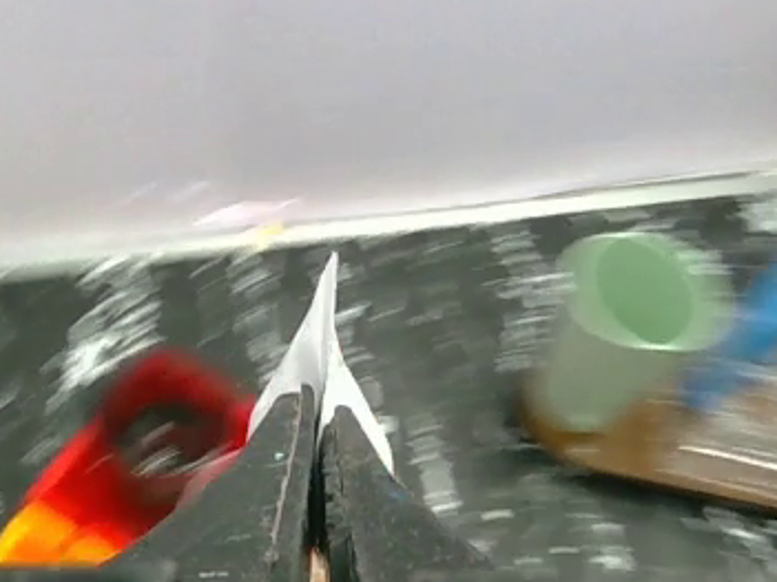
The green cup at column 649, row 299 is approximately 0.083 m in width.
Based on the photo, the length of the green cup at column 649, row 299 is estimated at 0.122 m.
